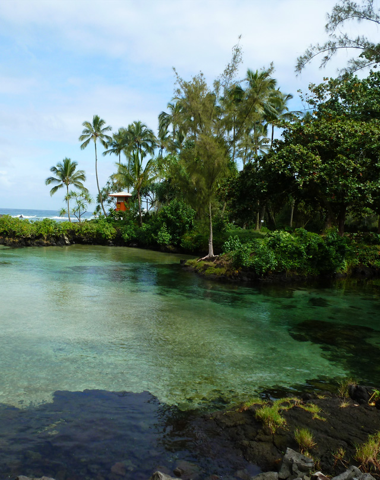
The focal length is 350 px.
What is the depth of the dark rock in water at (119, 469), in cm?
360.7
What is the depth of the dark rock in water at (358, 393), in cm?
491.8
